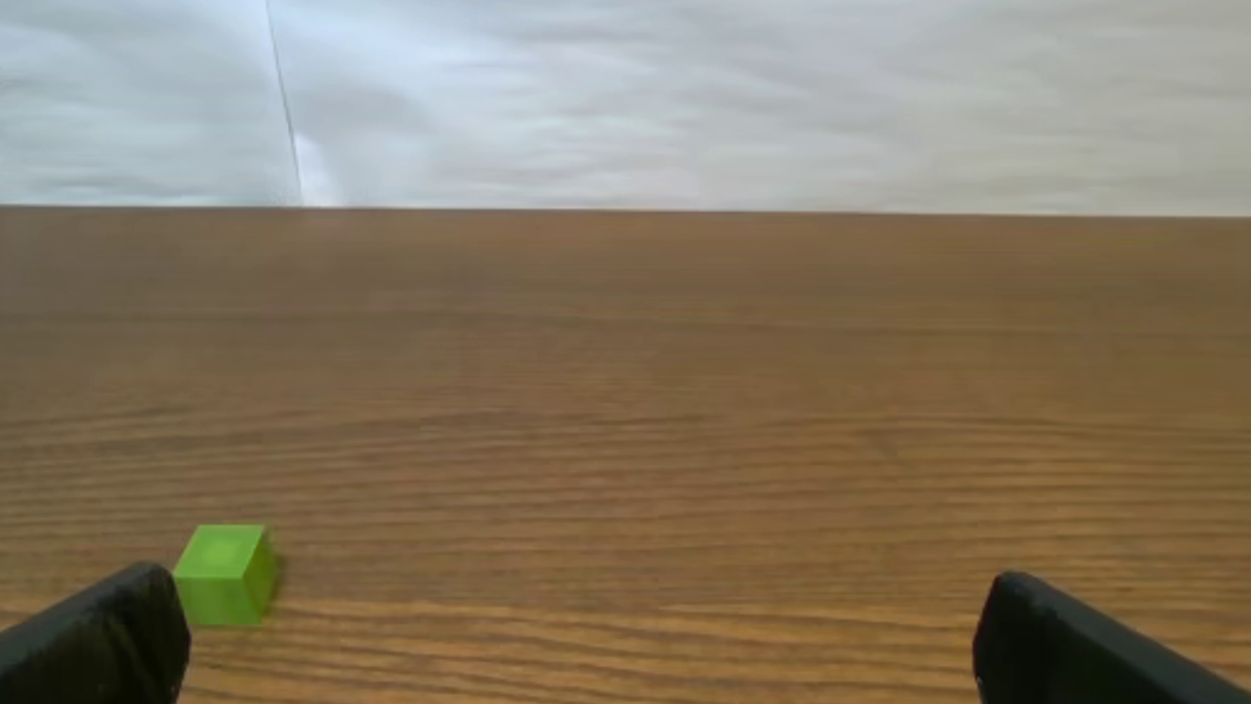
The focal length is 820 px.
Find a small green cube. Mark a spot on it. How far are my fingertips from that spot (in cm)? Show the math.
Where the fingertips would meet: pixel (578, 615), depth ≈ 9.9 cm
Small green cube: pixel (222, 570), depth ≈ 28.8 cm
Forward = object depth − fingertip depth = 28.8 − 9.9 = 18.9 cm
Right of the fingertips ≈ -12.6 cm
Down from the fingertips ≈ 4.3 cm
Distance = √(forward² + right² + down²) = √(18.9² + (-12.6)² + 4.3²) = 23.1 cm
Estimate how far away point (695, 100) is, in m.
0.588
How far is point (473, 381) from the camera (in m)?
0.439
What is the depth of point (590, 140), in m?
0.607
